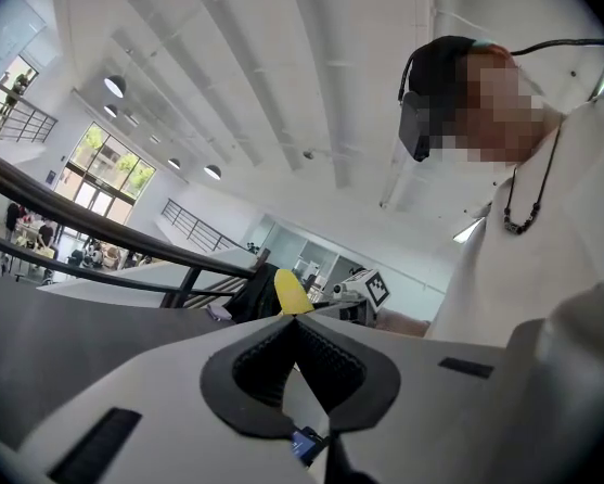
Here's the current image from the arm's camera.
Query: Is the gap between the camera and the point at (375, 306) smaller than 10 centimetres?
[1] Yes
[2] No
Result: [2] No
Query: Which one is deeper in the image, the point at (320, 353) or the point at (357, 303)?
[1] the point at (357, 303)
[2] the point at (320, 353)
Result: [1] the point at (357, 303)
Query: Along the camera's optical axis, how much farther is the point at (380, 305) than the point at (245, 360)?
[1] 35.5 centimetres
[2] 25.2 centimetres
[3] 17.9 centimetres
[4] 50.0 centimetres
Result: [2] 25.2 centimetres
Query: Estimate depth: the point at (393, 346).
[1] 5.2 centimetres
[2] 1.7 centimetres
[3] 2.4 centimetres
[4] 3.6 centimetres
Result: [1] 5.2 centimetres
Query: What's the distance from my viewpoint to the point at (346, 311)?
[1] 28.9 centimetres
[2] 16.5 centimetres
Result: [1] 28.9 centimetres
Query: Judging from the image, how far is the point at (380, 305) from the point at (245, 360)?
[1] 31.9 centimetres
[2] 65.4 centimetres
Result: [1] 31.9 centimetres
